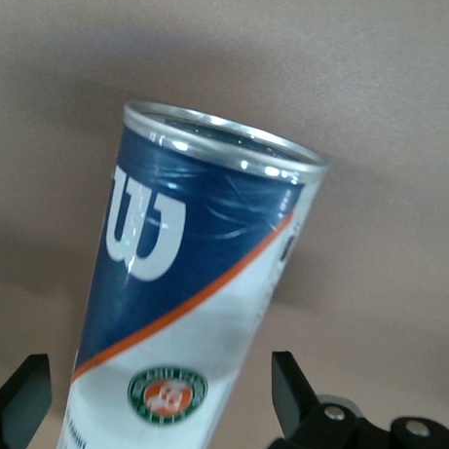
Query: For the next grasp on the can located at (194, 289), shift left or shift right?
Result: right
